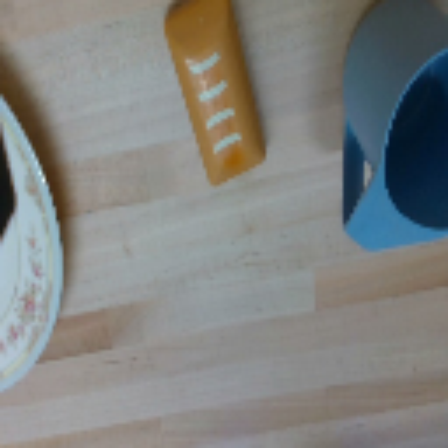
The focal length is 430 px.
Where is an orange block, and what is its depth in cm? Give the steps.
Position in the image: (218, 96)
Edges: (188, 95), (245, 80)
Apparent size = sqrt((245 - 188)^2 + (95 - 80)^2) = 59 px
Real size: about 4.0 cm
Depth = focal length * real size / apparent size = 430 * 4.0 / 59 = 29.2 cm
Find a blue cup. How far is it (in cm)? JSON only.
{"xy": [400, 131], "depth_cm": 31.9}
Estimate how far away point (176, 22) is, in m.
0.286
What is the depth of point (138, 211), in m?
0.351
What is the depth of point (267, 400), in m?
0.426
